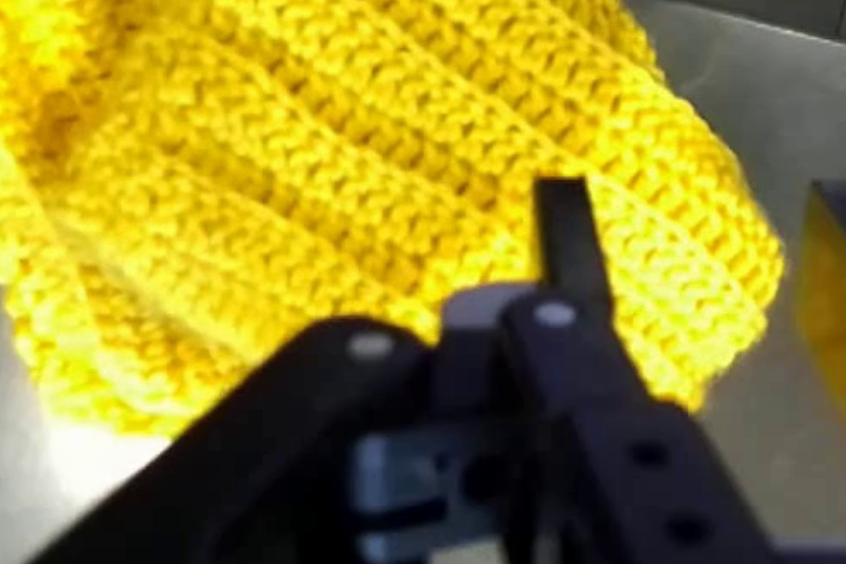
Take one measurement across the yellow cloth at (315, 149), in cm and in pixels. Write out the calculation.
Real span ≈ 15.5 cm
Edge pixels: (6, 298), (618, 4)
Span in pixels = √((618 − 6)² + (298 − 4)²) = 679 px
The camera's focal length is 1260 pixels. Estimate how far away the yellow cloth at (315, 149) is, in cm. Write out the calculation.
Distance = focal length × real span / span in pixels = 1260 × 15.5 / 679 = 28.8 cm
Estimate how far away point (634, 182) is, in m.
0.298
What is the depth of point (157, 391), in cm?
27.8
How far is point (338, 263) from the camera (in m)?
0.276
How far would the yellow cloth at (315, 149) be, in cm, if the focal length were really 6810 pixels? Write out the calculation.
Distance = focal length × real span / span in pixels = 6810 × 15.5 / 679 = 155.5 cm
